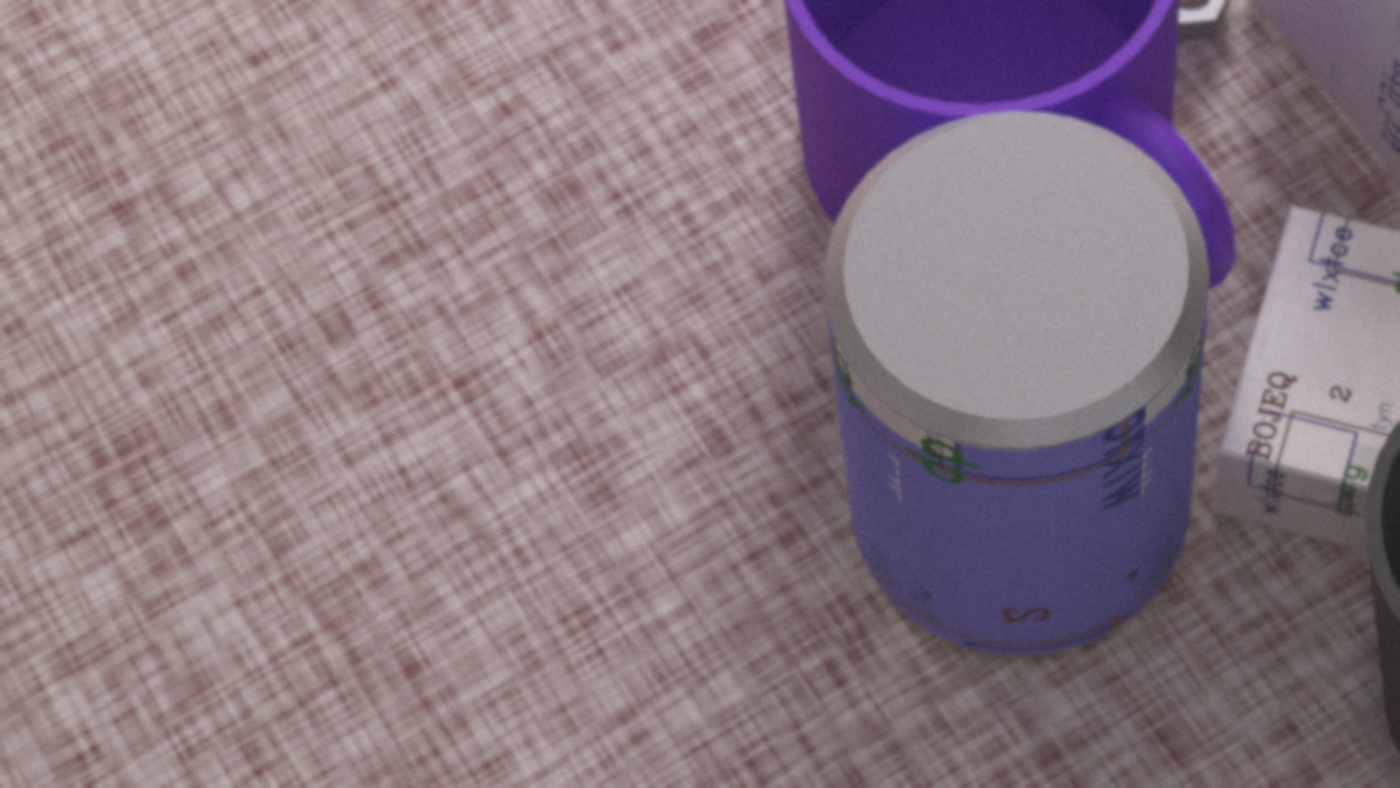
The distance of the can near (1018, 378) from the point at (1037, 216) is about 3.5 cm.
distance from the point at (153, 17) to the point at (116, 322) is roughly 8.4 cm
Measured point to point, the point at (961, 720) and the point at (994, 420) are 11.1 cm apart.
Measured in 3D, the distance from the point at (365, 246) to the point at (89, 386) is 7.1 cm.
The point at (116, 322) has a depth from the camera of 80.9 cm.
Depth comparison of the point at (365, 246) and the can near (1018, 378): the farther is the point at (365, 246).
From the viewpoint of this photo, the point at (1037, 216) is 67.4 cm away.
